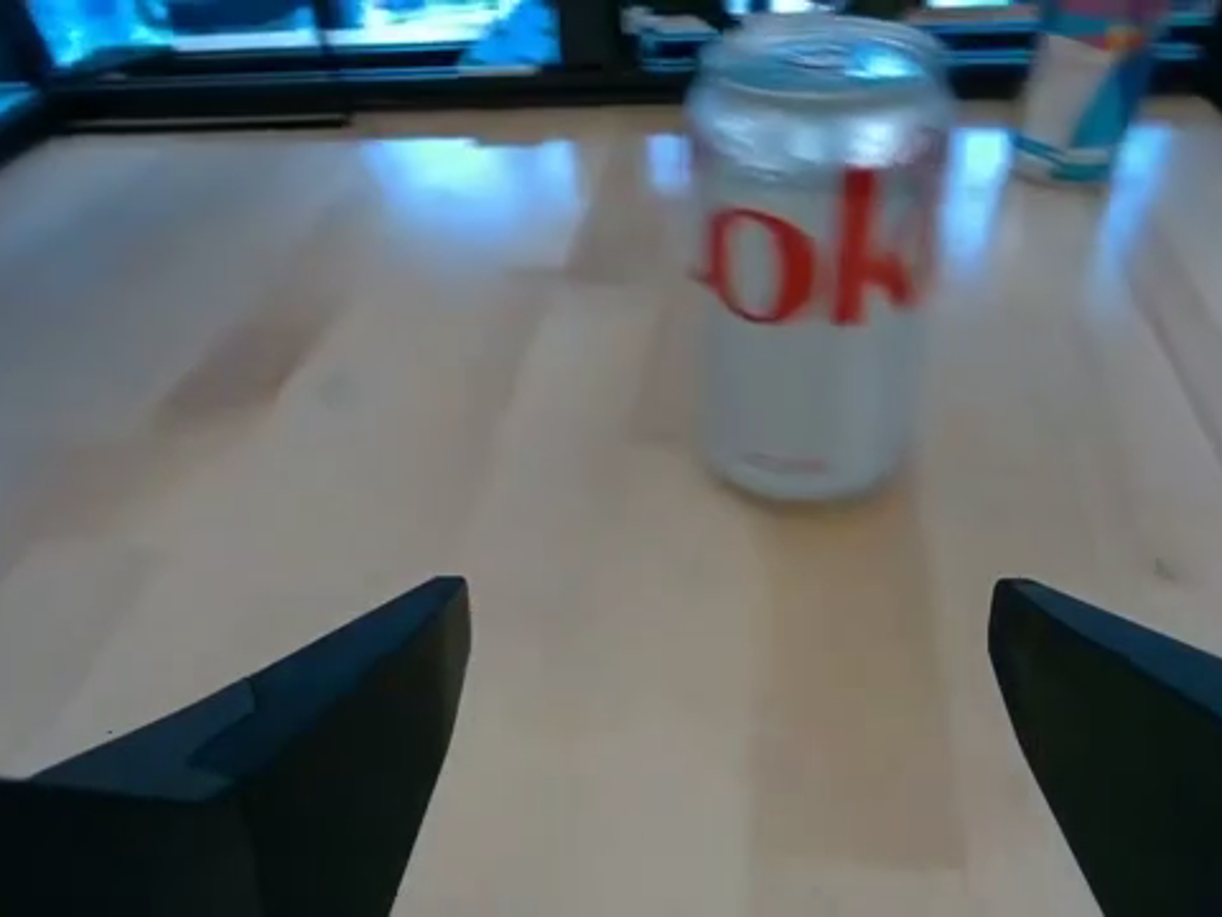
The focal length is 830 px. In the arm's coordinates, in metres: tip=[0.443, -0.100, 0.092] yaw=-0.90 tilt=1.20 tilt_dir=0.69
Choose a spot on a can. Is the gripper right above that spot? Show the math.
Can: at (1057, 115)
Going straight down, the gripper lands at: (719, 903)
Gap right in the picture ≈ 0.172 m
Gap up in the picture ≈ 0.315 m
Picture right, in the arm's axes = (cos(yaw), sin(yaw)) = (cos(-0.90), sin(-0.90)) = (0.622, -0.783)
Picture up, in the arm's axes = (-sin(yaw), cos(yaw)) = (0.783, 0.622)
Move = gap right · picture right + gap up · picture up = 0.172 · (0.622, -0.783) + 0.315 · (0.783, 0.622) = (0.354, 0.061) m
Goal = tip + move = (0.443, -0.100) + (0.354, 0.061) = (0.797, -0.039) m
Length of the move = √(0.354² + 0.061²) = 0.359 m
Lined up (within 0.02 m)? 0.359 ≥ 0.02, so no
